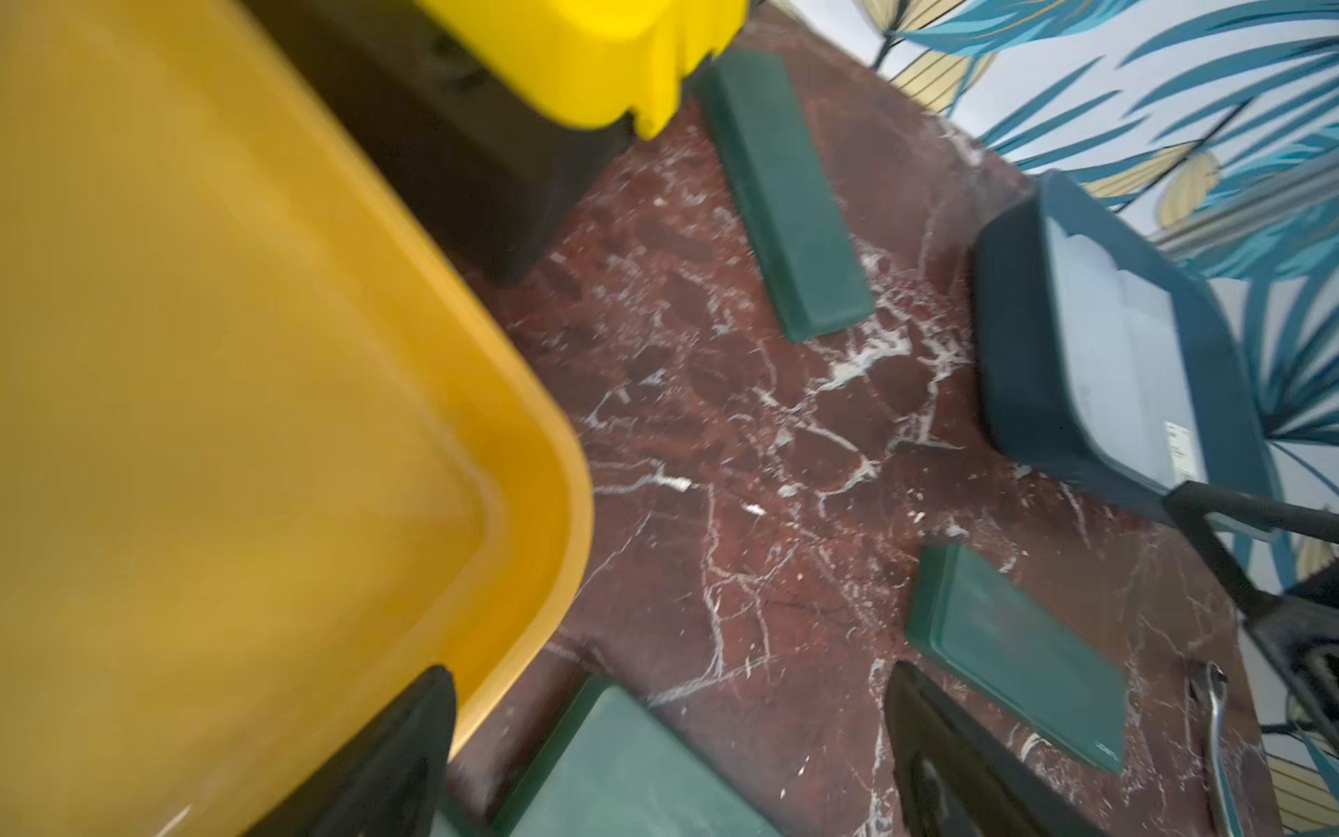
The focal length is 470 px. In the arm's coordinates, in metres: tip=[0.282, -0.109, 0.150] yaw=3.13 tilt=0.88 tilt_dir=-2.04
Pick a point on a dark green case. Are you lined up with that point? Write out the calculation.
Dark green case: at (978, 626)
Spot straight below the gripper: (526, 619)
Error right in the image ≈ 0.281 m
Error up in the image ≈ -0.014 m
Image right, in the arm's axes = (cos(yaw), sin(yaw)) = (cos(3.13), sin(3.13)) = (-1.000, 0.012)
Image up, in the arm's axes = (-sin(yaw), cos(yaw)) = (-0.012, -1.000)
Move = error right * image right + error up * image up = 0.281 * (-1.000, 0.012) + (-0.014) * (-0.012, -1.000) = (-0.281, 0.017) m
Target = tip + move = (0.282, -0.109) + (-0.281, 0.017) = (0.001, -0.092) m
Length of the move = sqrt((-0.281)^2 + 0.017^2) = 0.282 m
Lined up (within 0.02 m)? 0.282 >= 0.02, so no
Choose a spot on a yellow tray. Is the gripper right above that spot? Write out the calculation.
Yellow tray: at (295, 515)
Spot straight below the gripper: (526, 619)
Error right in the image ≈ -0.091 m
Error up in the image ≈ 0.039 m
Image right, in the arm's axes = (cos(yaw), sin(yaw)) = (cos(3.13), sin(3.13)) = (-1.000, 0.012)
Image up, in the arm's axes = (-sin(yaw), cos(yaw)) = (-0.012, -1.000)
Move = error right * image right + error up * image up = -0.091 * (-1.000, 0.012) + 0.039 * (-0.012, -1.000) = (0.091, -0.040) m
Target = tip + move = (0.282, -0.109) + (0.091, -0.040) = (0.373, -0.149) m
Length of the move = sqrt(0.091^2 + (-0.040)^2) = 0.099 m
Lined up (within 0.02 m)? 0.099 >= 0.02, so no
